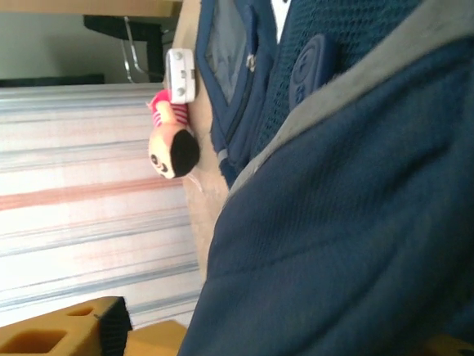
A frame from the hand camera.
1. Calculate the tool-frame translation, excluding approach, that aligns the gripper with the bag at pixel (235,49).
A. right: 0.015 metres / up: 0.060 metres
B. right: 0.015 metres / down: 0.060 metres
A
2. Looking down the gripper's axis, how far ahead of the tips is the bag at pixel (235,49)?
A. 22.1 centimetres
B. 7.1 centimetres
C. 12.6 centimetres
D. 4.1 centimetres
A
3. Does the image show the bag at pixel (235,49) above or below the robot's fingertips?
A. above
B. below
A
